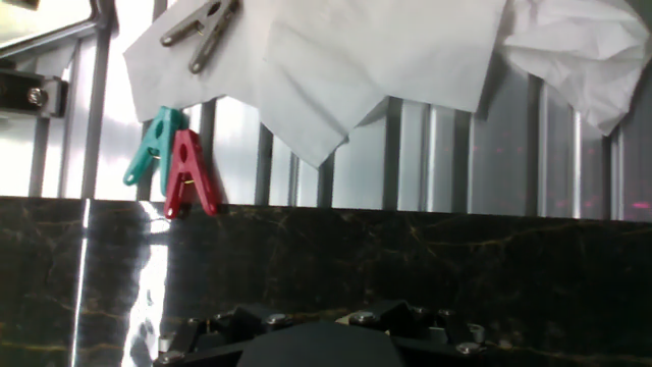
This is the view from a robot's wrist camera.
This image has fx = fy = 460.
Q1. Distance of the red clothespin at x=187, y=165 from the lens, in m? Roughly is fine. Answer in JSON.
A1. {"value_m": 0.28}

